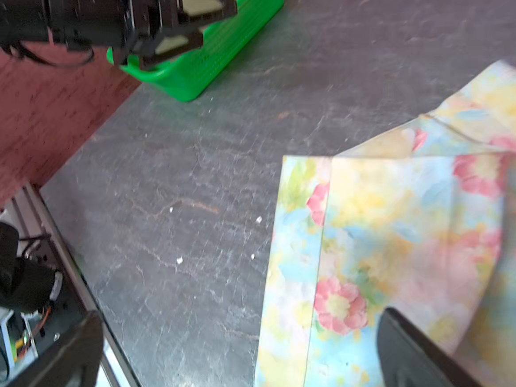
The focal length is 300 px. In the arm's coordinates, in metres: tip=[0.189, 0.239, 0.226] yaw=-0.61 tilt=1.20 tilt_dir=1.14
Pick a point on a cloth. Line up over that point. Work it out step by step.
Cloth: at (487, 219)
Where the gripper would land: (340, 383)
Gap right in the picture ≈ 0.140 m
Gap up in the picture ≈ 0.094 m
Picture right, in the arm's axes = (cos(yaw), sin(yaw)) = (cos(-0.61), sin(-0.61)) = (0.820, -0.573)
Picture up, in the arm's axes = (-sin(yaw), cos(yaw)) = (0.573, 0.820)
Move = gap right × picture right + gap up × picture up = 0.140 × (0.820, -0.573) + 0.094 × (0.573, 0.820) = (0.169, -0.003) m
New position = tip + move = (0.189, 0.239) + (0.169, -0.003) = (0.358, 0.236) m
Length of the move = √(0.169² + (-0.003)²) = 0.169 m
Lined up before the move (within 0.02 m)? 0.169 ≥ 0.02, so no
